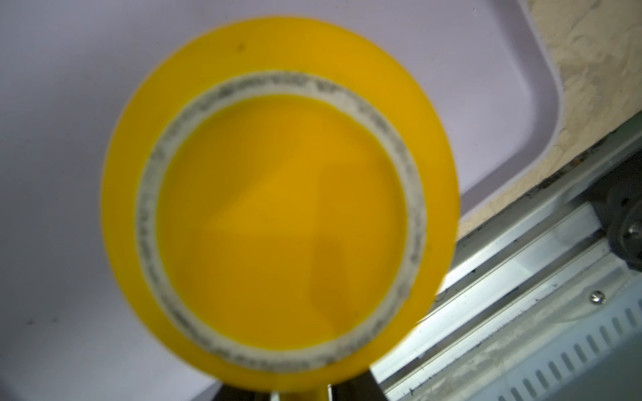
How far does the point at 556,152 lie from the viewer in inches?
5.82

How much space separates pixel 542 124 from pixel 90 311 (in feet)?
0.98

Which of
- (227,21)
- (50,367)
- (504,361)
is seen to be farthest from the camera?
(504,361)

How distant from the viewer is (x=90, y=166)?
0.428ft

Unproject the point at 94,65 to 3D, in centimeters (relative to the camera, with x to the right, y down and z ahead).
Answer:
(-11.7, -6.6, 12.4)

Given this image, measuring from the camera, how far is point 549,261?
6.34 inches

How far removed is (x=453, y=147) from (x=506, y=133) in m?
0.03

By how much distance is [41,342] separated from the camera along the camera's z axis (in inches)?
5.62

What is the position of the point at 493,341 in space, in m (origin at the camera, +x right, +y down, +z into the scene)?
(0.136, 0.101, 0.164)

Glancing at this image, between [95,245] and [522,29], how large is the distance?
274 millimetres

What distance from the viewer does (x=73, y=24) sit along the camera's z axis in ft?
0.40

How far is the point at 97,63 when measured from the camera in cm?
12.4

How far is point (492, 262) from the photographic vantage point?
16.0 cm

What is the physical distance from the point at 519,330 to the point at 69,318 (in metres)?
0.31

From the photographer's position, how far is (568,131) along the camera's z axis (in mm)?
146

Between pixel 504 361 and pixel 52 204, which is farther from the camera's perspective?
pixel 504 361

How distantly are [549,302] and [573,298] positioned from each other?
17 millimetres

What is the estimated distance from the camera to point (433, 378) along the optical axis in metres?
0.17

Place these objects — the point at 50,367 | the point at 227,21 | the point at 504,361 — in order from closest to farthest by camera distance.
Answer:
the point at 227,21 → the point at 50,367 → the point at 504,361

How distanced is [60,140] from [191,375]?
15.8 centimetres

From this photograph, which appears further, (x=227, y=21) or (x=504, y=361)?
(x=504, y=361)

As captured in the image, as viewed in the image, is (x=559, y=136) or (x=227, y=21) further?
(x=559, y=136)

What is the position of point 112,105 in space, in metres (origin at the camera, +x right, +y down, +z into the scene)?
(-0.110, -0.047, 0.127)
